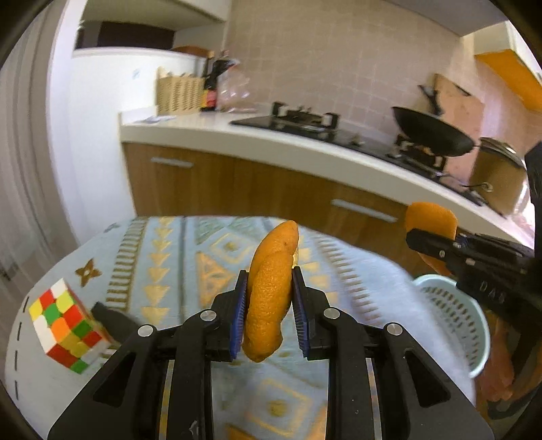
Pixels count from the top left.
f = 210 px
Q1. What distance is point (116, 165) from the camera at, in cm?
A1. 49.3

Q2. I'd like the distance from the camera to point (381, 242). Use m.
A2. 0.429

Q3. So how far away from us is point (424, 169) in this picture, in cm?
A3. 46.1

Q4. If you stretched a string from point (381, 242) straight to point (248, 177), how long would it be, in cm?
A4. 33.7

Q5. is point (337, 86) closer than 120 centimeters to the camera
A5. yes

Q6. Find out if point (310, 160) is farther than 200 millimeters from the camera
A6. yes

